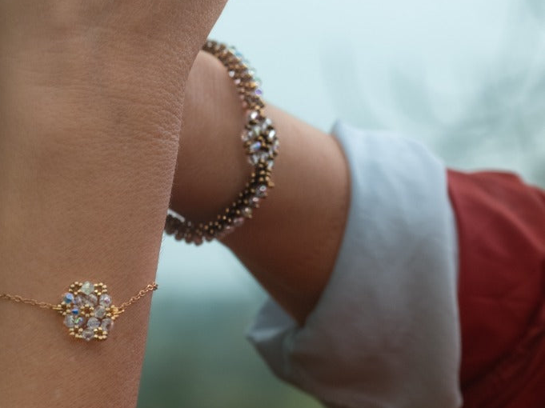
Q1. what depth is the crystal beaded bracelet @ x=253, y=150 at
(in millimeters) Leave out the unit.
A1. 538

